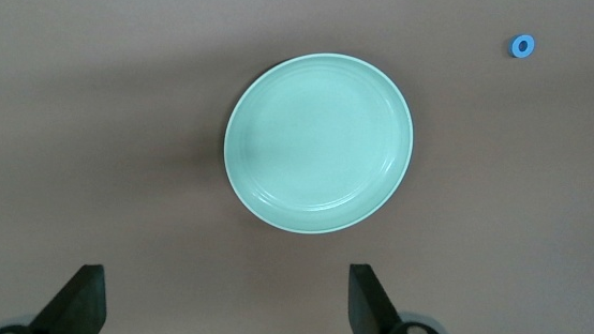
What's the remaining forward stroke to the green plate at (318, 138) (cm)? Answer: 28.4
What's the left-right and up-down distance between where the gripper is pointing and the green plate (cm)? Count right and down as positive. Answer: 7.9, -1.4
